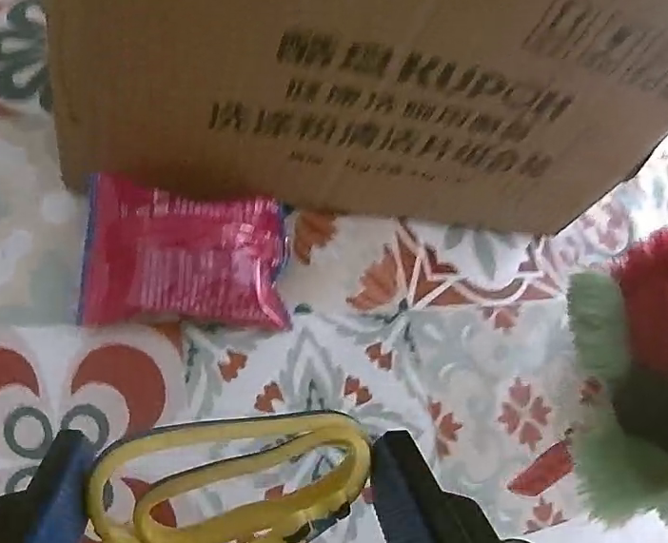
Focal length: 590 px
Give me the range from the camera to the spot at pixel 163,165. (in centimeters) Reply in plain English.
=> Looking through the camera, the spot at pixel 163,165 is about 20.3 cm away.
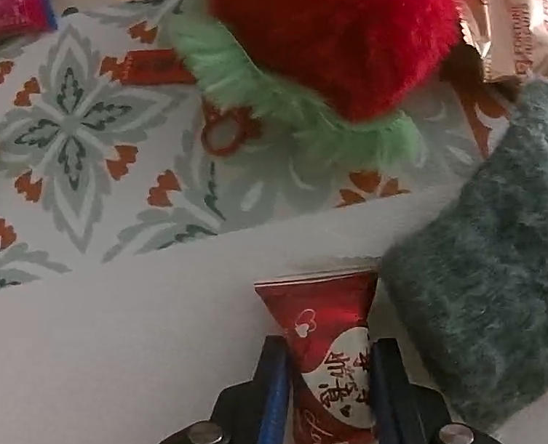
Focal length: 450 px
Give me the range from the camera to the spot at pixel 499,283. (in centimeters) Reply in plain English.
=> Looking through the camera, the spot at pixel 499,283 is about 10.4 cm away.
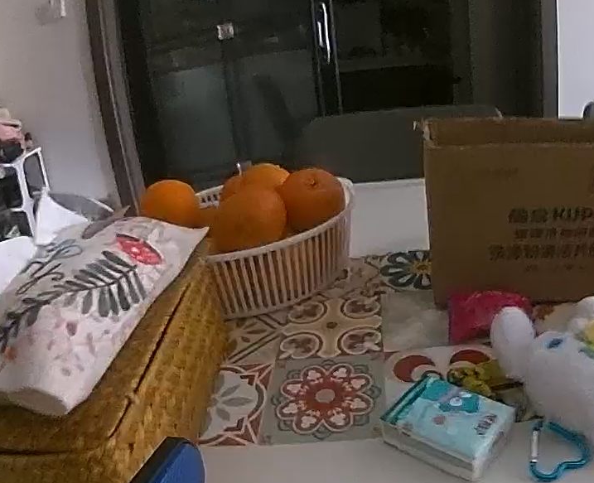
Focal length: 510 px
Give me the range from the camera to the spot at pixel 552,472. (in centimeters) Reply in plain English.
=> Looking through the camera, the spot at pixel 552,472 is about 25.7 cm away.
